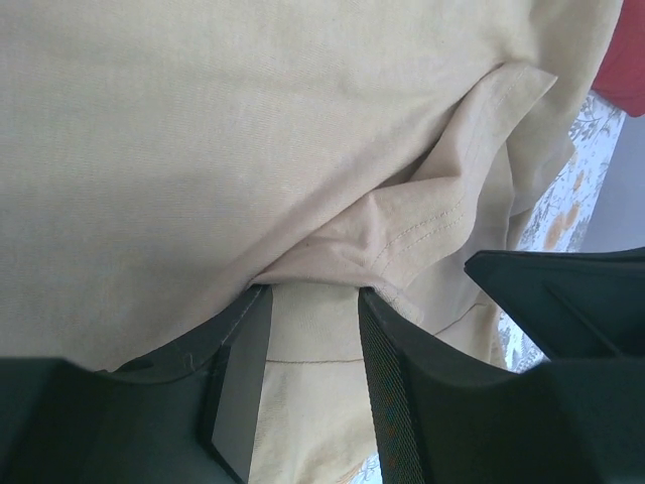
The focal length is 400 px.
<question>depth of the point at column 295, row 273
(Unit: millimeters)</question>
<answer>around 148 mm</answer>
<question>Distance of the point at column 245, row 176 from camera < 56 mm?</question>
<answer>no</answer>
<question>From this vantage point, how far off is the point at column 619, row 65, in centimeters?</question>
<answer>around 25.9 cm</answer>
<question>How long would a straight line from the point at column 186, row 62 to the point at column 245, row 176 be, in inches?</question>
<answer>around 1.5 in</answer>
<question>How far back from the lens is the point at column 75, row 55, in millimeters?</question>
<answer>around 91 mm</answer>
